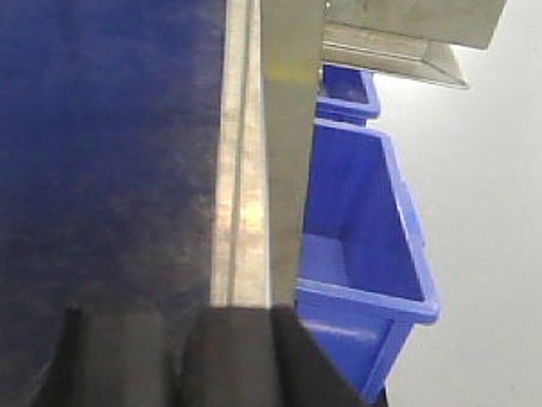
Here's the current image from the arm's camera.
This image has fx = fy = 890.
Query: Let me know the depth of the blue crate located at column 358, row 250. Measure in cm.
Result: 139.7 cm from the camera.
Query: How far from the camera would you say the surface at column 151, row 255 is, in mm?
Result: About 322 mm from the camera.
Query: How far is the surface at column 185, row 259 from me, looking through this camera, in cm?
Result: Looks like 32.2 cm.
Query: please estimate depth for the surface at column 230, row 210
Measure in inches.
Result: That's 13.7 in.
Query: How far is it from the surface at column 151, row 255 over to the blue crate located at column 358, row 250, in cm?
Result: I'd say 109.1 cm.
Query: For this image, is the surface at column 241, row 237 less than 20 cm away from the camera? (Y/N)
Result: N
